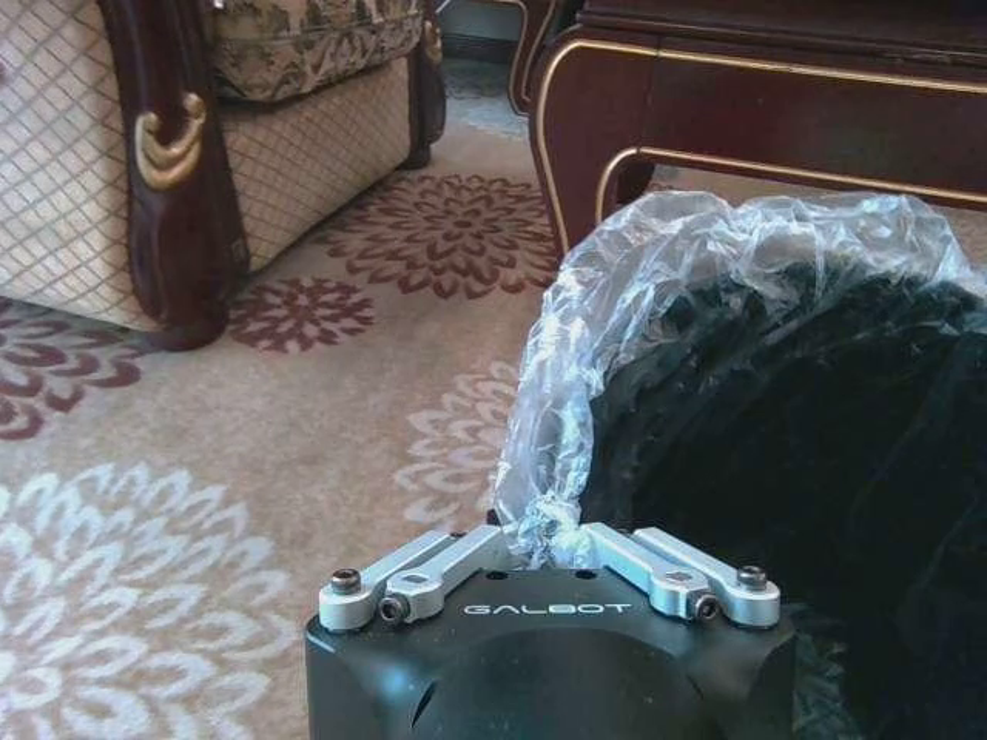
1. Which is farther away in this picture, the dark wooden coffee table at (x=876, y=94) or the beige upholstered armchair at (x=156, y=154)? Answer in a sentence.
Of the dark wooden coffee table at (x=876, y=94) and the beige upholstered armchair at (x=156, y=154), the camera is farther from the beige upholstered armchair.
